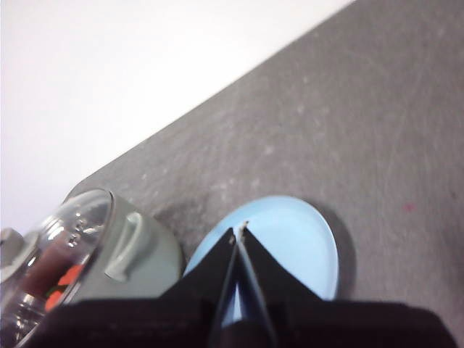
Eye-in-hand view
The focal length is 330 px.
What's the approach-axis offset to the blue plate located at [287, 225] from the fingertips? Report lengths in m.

0.214

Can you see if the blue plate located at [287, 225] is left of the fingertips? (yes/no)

No

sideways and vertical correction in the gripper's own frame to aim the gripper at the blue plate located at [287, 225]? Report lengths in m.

right 0.058 / down 0.120

